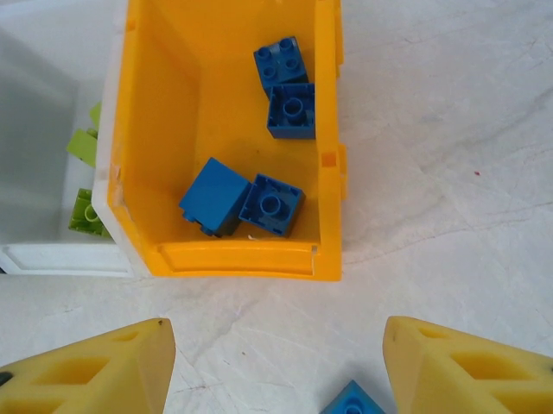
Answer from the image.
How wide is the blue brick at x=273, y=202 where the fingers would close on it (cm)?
~3.3cm
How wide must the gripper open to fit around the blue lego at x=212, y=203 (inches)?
~1.4in
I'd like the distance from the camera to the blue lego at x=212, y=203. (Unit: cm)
~21.2cm
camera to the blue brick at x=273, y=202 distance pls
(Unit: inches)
~8.5in
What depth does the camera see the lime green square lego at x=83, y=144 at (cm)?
~24.6cm
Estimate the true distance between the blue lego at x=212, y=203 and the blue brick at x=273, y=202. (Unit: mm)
~38mm
